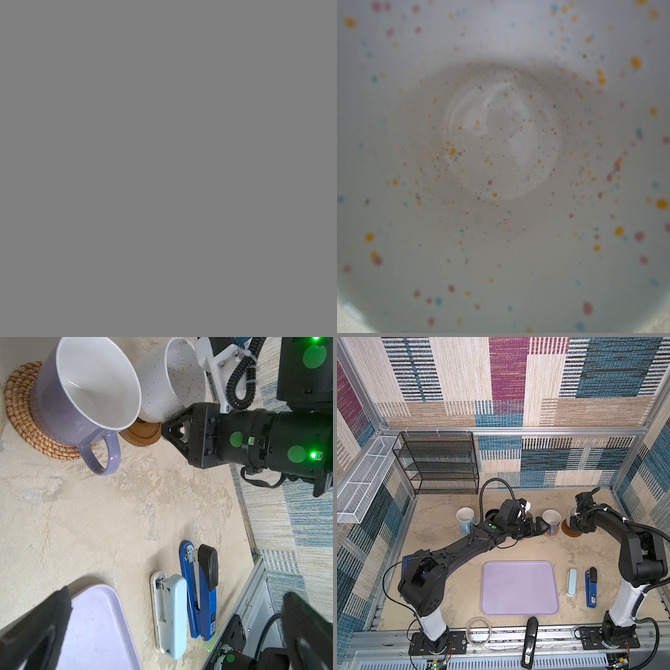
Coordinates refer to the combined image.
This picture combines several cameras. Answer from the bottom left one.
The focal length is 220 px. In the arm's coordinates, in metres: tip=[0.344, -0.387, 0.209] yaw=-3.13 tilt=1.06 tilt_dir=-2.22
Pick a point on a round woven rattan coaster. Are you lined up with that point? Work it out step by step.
Round woven rattan coaster: at (23, 426)
Where the gripper would land if it went straight down: (29, 575)
Error right in the image ≈ -0.029 m
Error up in the image ≈ 0.137 m
Image right, in the arm's axes = (cos(yaw), sin(yaw)) = (cos(-3.13), sin(-3.13)) = (-1.000, -0.012)
Image up, in the arm's axes = (-sin(yaw), cos(yaw)) = (0.012, -1.000)
Move = error right × image right + error up × image up = -0.029 × (-1.000, -0.012) + 0.137 × (0.012, -1.000) = (0.031, -0.137) m
Goal = tip + move = (0.344, -0.387) + (0.031, -0.137) = (0.375, -0.524) m
Distance to move = √(0.031² + (-0.137)²) = 0.140 m
Lined up (within 0.02 m)? 0.140 ≥ 0.02, so no
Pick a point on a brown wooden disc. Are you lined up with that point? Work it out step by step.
Brown wooden disc: at (142, 435)
Where the gripper would land if it went straight down: (29, 575)
Error right in the image ≈ 0.122 m
Error up in the image ≈ 0.184 m
Image right, in the arm's axes = (cos(yaw), sin(yaw)) = (cos(-3.13), sin(-3.13)) = (-1.000, -0.012)
Image up, in the arm's axes = (-sin(yaw), cos(yaw)) = (0.012, -1.000)
Move = error right × image right + error up × image up = 0.122 × (-1.000, -0.012) + 0.184 × (0.012, -1.000) = (-0.120, -0.185) m
Goal = tip + move = (0.344, -0.387) + (-0.120, -0.185) = (0.224, -0.572) m
Distance to move = √((-0.120)² + (-0.185)²) = 0.221 m
Lined up (within 0.02 m)? 0.221 ≥ 0.02, so no
